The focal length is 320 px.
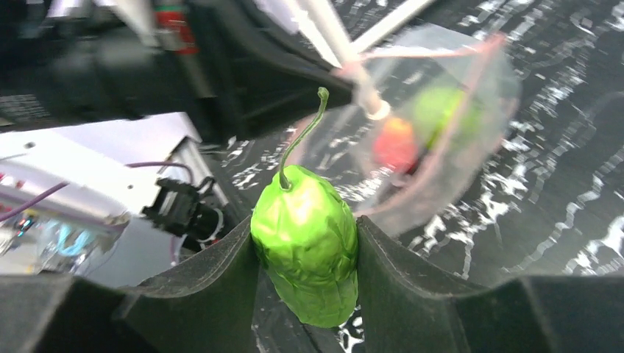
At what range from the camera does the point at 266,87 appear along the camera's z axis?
0.19m

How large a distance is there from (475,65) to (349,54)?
0.22 metres

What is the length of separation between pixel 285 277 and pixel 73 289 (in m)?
0.09

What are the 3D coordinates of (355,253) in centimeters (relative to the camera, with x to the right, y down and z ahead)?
(1.7, 2.9, 12.7)

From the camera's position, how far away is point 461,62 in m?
0.16

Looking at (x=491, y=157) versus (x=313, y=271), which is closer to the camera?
(x=313, y=271)

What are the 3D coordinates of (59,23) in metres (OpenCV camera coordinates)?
(-0.123, -0.076, 0.153)

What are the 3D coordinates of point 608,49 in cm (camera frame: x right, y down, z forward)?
(34.6, -15.2, 37.0)

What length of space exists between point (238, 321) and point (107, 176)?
429 millimetres

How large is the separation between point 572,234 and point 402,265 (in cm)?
32.3

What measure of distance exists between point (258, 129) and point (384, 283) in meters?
0.14

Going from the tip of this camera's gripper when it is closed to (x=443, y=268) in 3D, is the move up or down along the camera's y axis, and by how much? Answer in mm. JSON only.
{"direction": "down", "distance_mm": 81}

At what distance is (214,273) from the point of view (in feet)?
0.26

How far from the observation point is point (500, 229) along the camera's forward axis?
0.35 metres

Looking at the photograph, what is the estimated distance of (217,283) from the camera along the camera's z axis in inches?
2.98

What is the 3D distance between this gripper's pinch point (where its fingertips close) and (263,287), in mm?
370

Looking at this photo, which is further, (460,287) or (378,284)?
(378,284)

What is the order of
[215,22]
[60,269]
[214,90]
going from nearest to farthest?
[215,22] → [214,90] → [60,269]

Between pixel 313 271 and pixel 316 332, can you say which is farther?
pixel 316 332

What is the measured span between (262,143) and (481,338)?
0.62m

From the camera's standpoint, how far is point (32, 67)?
152mm

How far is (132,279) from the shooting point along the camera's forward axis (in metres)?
0.67

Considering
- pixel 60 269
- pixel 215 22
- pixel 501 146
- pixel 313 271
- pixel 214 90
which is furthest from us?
pixel 60 269

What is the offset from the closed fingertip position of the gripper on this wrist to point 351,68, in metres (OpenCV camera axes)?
(0.027, -0.090, 0.054)

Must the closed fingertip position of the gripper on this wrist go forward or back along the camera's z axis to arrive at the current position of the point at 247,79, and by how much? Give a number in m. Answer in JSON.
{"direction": "forward", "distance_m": 0.029}

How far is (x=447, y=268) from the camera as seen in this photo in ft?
1.17

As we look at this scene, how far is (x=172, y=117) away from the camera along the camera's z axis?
76.2 cm
